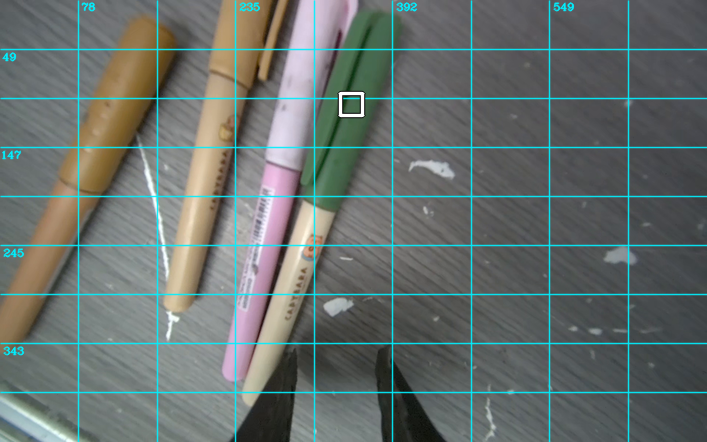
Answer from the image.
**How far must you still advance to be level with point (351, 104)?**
0.020 m

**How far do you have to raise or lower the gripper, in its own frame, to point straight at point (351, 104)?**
0.084 m up

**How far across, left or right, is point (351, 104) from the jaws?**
0.005 m to the right

